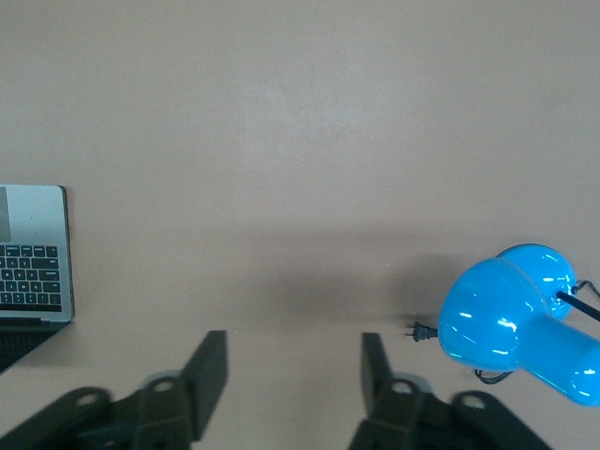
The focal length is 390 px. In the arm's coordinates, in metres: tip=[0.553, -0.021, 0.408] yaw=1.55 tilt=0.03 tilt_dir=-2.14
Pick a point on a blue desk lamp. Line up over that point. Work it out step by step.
Blue desk lamp: pixel (504, 310)
Where the gripper would land: (319, 224)
Gap right in the image ≈ 0.168 m
Gap up in the image ≈ -0.047 m
Image right, in the arm's axes = (cos(yaw), sin(yaw)) = (cos(1.55), sin(1.55)) = (0.021, 1.000)
Image up, in the arm's axes = (-sin(yaw), cos(yaw)) = (-1.000, 0.021)
Move = gap right × image right + gap up × image up = 0.168 × (0.021, 1.000) + (-0.047) × (-1.000, 0.021) = (0.051, 0.167) m
New position = tip + move = (0.553, -0.021) + (0.051, 0.167) = (0.604, 0.146) m
Distance to move = √(0.051² + 0.167²) = 0.175 m
Lined up to begin with (within 0.02 m)? 0.175 ≥ 0.02, so no
